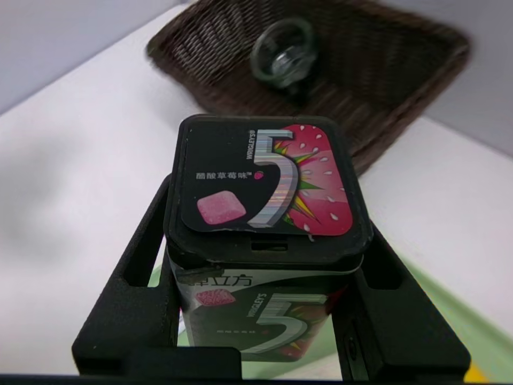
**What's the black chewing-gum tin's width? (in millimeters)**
Maybe 48mm.

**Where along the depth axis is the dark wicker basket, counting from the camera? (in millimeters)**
Estimated at 347mm.

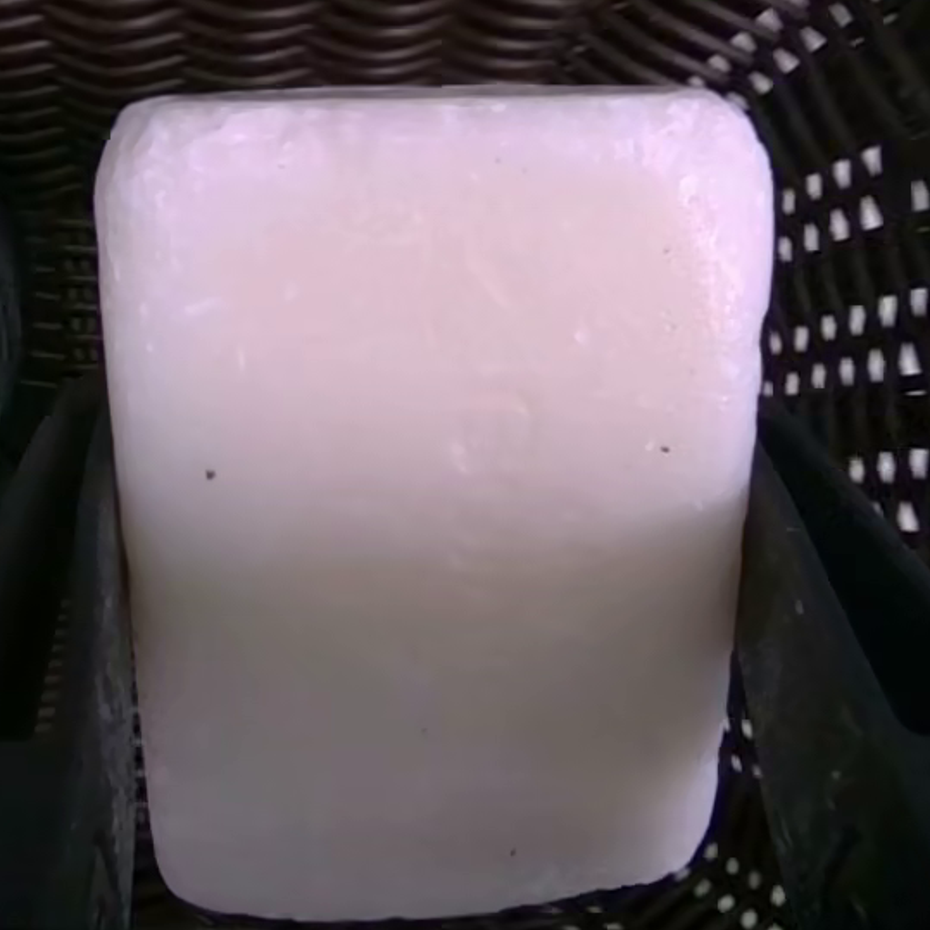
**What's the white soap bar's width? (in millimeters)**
Maybe 63mm.

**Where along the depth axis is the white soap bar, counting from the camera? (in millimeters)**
Estimated at 103mm.

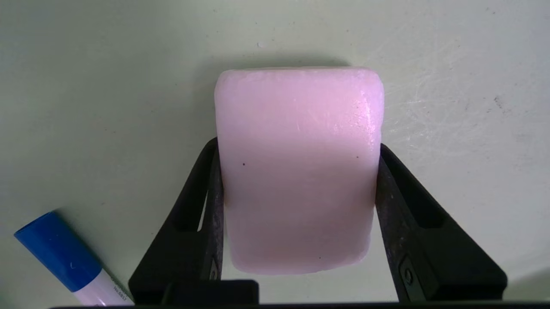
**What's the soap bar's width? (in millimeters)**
Maybe 64mm.

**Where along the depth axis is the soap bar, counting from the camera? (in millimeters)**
Estimated at 103mm.

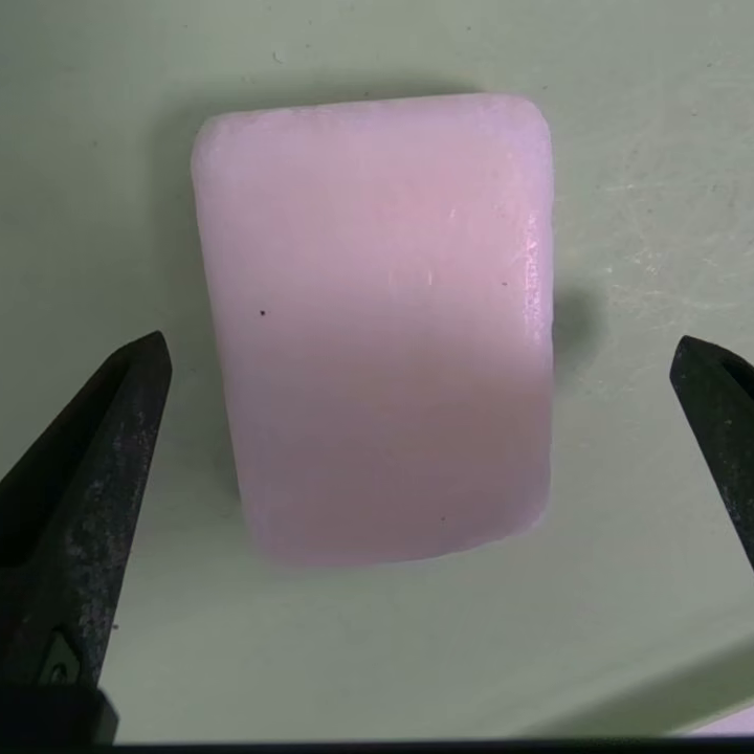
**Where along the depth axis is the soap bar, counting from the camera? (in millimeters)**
Estimated at 110mm.

